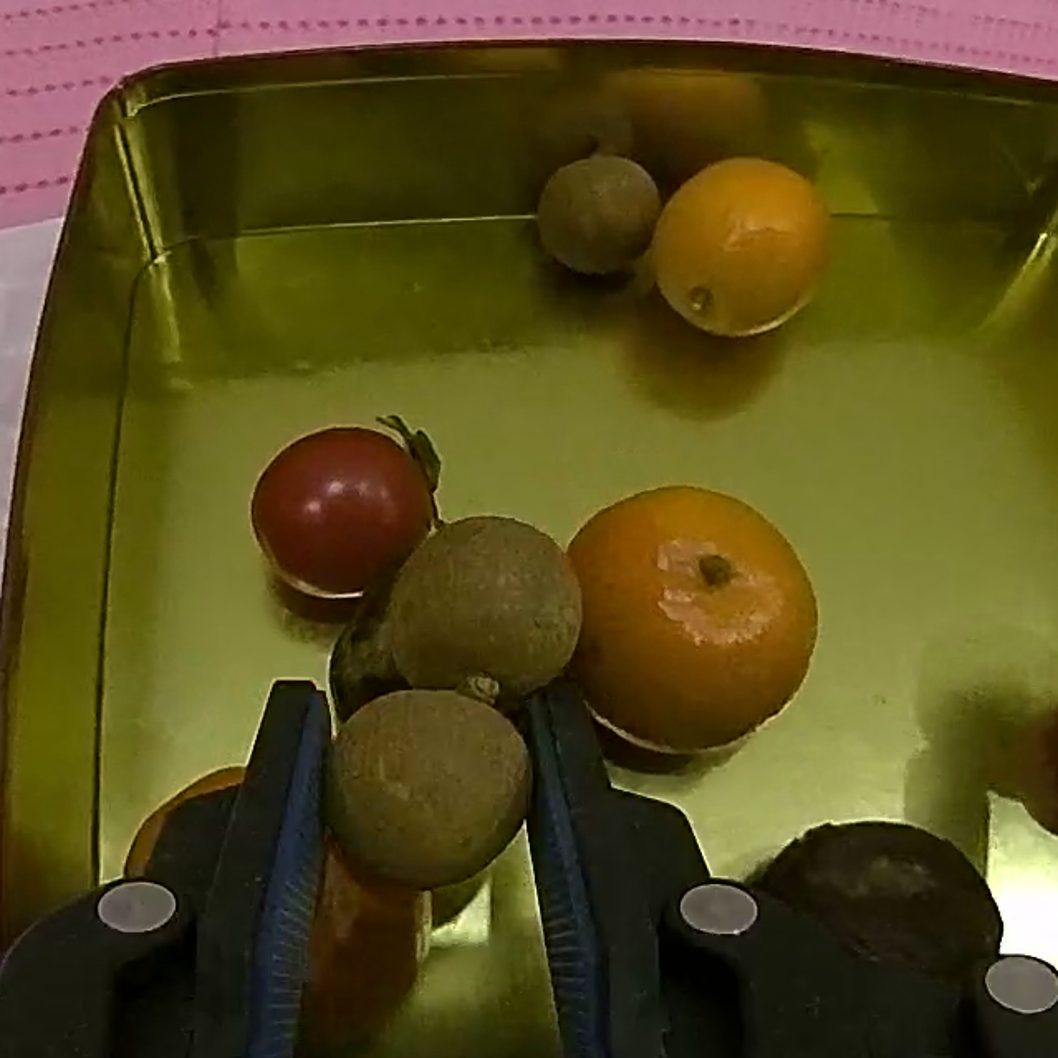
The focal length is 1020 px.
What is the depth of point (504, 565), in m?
0.117
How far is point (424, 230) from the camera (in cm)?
22.1
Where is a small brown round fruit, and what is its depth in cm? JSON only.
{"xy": [426, 788], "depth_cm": 10.2}
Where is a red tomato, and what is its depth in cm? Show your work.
Pixel: (338, 510)
Opposite edges: (278, 582), (405, 427)
Apparent span = sqrt((405 - 278)**2 + (582 - 427)**2) = 200 px
Actual span ~ 3.2 cm
Distance from the camera = focal length * actual span / apparent span = 1020 * 3.2 / 200 = 16.3 cm
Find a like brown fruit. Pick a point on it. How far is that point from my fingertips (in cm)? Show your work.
Where the fingertips would meet: at (416, 709), depth ~ 13.1 cm
Like brown fruit: at (484, 606), depth ~ 11.4 cm
Forward = object depth - fingertip depth = 11.4 - 13.1 = -1.7 cm
Right of the fingertips ~ 0.8 cm
Down from the fingertips ~ -1.6 cm
Total distance = sqrt(forward**2 + right**2 + down**2) = sqrt((-1.7)**2 + 0.8**2 + (-1.6)**2) = 2.5 cm
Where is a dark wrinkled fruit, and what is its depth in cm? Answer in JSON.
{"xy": [881, 893], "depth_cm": 12.4}
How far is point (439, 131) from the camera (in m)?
0.200
